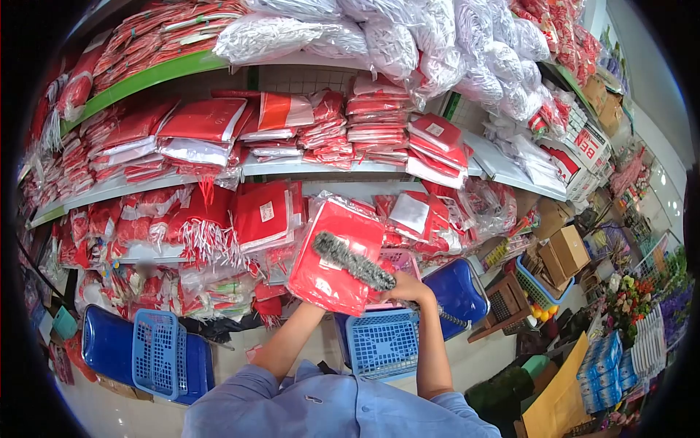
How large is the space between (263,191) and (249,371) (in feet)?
2.244

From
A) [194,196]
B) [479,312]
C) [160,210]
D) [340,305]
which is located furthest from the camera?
[479,312]

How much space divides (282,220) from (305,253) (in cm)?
33.6

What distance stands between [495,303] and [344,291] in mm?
1343

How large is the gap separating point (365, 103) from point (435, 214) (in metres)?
0.671

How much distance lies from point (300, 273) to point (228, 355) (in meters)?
1.199

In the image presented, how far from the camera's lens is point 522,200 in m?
1.349

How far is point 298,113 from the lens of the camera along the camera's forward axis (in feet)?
1.608

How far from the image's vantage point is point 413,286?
44.0 centimetres

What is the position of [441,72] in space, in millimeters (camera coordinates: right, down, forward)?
(166, -297, 356)

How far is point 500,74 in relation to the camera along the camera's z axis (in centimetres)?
36.7

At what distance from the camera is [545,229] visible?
1.519 metres

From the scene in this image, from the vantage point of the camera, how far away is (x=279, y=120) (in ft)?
1.554

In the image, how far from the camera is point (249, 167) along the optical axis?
1.737 feet

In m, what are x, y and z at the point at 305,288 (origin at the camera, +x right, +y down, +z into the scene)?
(-0.109, 0.138, 0.438)

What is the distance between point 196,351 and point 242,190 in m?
0.820

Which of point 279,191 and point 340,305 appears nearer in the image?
point 340,305

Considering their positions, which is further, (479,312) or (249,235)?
(479,312)

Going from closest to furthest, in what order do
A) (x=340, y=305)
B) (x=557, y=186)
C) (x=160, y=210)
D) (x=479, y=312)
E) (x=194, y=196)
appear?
(x=340, y=305)
(x=160, y=210)
(x=194, y=196)
(x=479, y=312)
(x=557, y=186)

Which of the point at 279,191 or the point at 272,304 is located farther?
the point at 272,304

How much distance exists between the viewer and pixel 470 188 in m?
1.211

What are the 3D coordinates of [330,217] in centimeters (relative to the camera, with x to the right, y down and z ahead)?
(-6.8, -0.9, 53.4)

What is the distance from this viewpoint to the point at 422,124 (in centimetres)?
69.6
